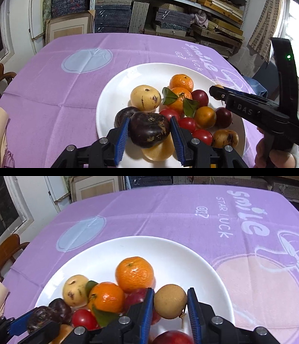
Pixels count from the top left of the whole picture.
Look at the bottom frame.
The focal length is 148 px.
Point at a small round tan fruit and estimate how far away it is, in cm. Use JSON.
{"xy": [170, 301], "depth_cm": 11.0}
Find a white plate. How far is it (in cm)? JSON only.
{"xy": [184, 261], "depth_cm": 19.0}
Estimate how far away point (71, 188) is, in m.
1.156
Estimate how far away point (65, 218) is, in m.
0.464
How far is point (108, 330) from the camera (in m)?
0.069
